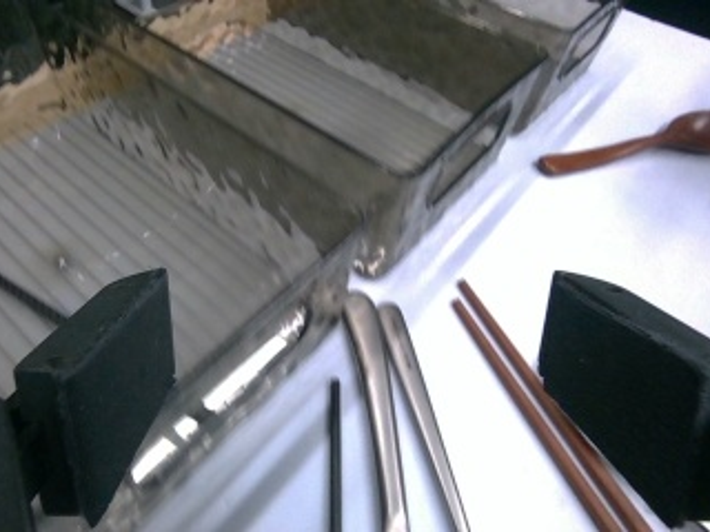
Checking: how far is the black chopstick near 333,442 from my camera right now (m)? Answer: Approximately 0.207 meters
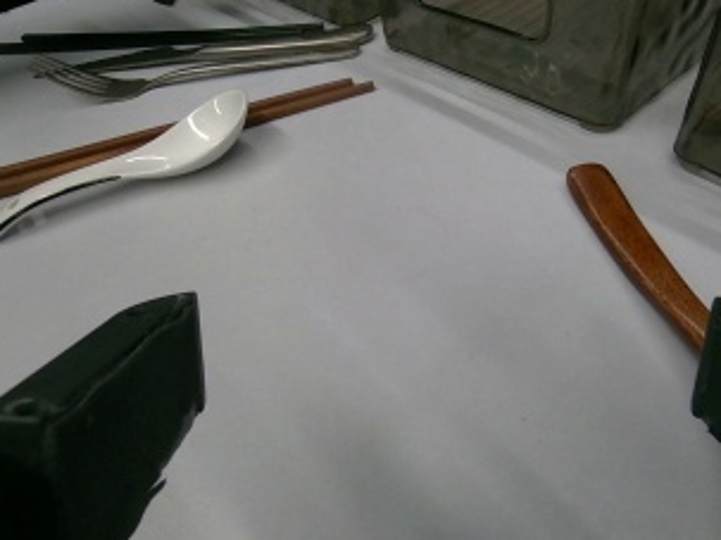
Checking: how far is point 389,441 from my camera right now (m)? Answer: Approximately 0.147 meters
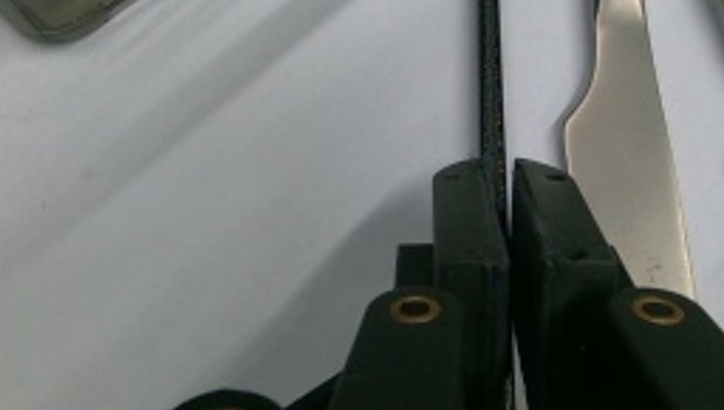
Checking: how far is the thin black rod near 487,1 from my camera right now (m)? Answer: Approximately 0.129 meters
